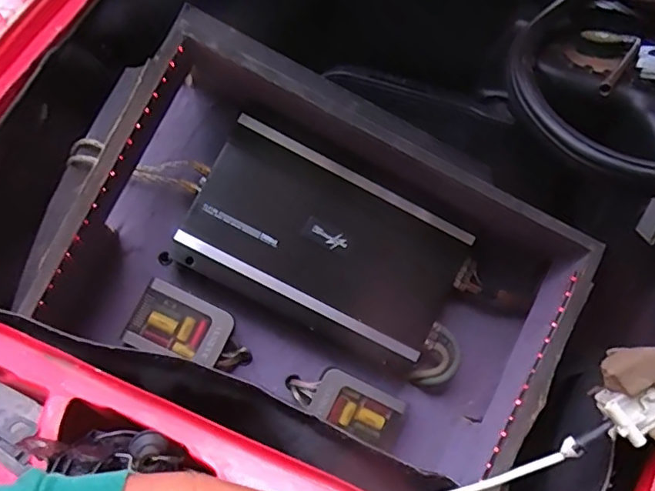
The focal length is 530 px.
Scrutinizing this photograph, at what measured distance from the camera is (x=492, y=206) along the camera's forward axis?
2.754 ft

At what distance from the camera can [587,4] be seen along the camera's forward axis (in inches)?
28.93

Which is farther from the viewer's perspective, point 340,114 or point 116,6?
point 116,6

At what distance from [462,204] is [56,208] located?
23.26 inches

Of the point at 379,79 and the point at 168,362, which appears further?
the point at 379,79

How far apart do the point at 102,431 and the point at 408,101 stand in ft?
2.126

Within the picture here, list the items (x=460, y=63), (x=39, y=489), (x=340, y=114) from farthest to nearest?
(x=460, y=63)
(x=340, y=114)
(x=39, y=489)

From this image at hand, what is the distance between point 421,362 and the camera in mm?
723

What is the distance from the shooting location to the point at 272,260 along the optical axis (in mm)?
700

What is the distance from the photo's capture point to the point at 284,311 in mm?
697

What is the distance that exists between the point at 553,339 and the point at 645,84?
0.308 meters

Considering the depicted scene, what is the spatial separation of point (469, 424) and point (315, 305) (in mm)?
255

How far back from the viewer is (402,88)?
34.00 inches

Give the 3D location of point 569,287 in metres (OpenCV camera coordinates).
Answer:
(0.289, 0.050, 0.640)

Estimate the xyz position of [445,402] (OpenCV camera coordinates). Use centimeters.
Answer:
(16.4, 21.9, 74.4)

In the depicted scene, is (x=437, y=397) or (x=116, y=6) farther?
(x=116, y=6)

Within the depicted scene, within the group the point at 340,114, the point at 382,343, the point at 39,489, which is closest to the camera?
the point at 39,489

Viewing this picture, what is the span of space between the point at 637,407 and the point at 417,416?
1.307 feet

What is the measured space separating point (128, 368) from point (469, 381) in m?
0.482

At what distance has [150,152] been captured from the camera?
2.329ft

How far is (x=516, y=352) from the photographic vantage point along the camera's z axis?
69.3 centimetres

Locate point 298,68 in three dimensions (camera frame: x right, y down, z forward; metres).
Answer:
(-0.043, -0.259, 0.775)

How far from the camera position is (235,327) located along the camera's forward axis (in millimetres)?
710
